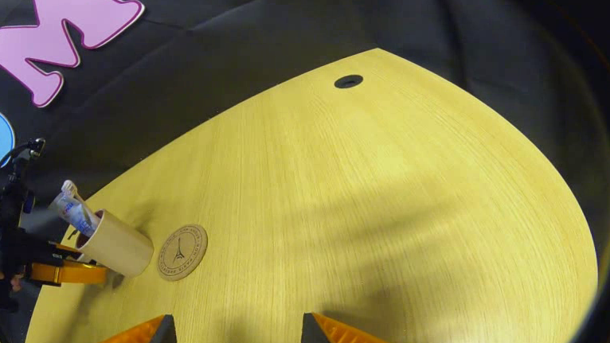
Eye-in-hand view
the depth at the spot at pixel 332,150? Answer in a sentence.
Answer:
The image puts the spot at pixel 332,150 at a depth of 31.7 cm.
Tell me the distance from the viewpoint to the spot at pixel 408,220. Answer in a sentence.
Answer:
The spot at pixel 408,220 has a depth from the camera of 20.7 cm.
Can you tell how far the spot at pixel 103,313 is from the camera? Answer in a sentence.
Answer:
Along the camera's viewing axis, the spot at pixel 103,313 is 23.9 cm out.
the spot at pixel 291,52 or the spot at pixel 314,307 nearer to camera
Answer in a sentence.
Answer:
Between the spot at pixel 291,52 and the spot at pixel 314,307, the lens is nearest to the spot at pixel 314,307.
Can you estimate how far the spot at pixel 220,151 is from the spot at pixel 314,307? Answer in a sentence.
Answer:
Measured point to point, the spot at pixel 314,307 and the spot at pixel 220,151 are 35.0 cm apart.
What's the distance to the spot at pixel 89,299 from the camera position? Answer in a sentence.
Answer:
The distance from the camera to the spot at pixel 89,299 comes out to 27.1 cm.
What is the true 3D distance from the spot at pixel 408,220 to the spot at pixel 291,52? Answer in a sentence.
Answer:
Between the spot at pixel 408,220 and the spot at pixel 291,52, the distance is 46.1 cm.
